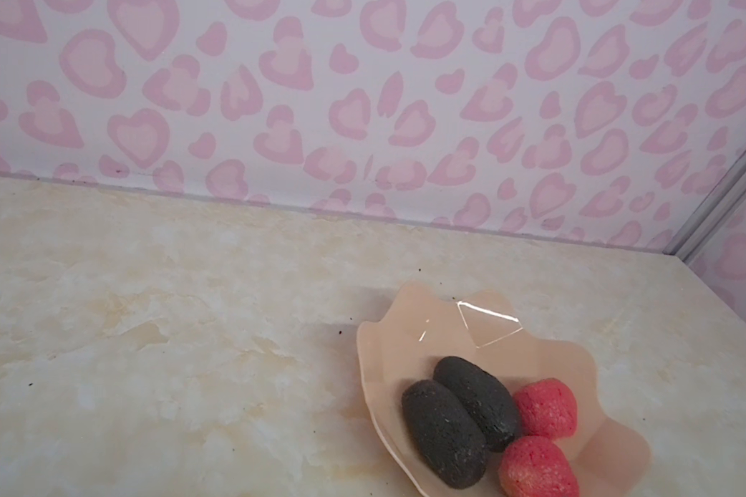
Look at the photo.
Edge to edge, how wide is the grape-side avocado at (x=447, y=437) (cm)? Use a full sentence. From the image, the width of the grape-side avocado at (x=447, y=437) is estimated at 4.9 cm.
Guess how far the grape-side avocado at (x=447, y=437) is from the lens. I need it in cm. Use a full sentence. The camera sees the grape-side avocado at (x=447, y=437) at a depth of 38.2 cm.
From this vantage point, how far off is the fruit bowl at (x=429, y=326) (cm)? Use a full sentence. The fruit bowl at (x=429, y=326) appears at a camera distance of 49.3 cm.
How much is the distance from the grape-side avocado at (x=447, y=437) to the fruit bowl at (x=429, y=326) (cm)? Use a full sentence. A straight line from the grape-side avocado at (x=447, y=437) to the fruit bowl at (x=429, y=326) would be 13.1 cm long.
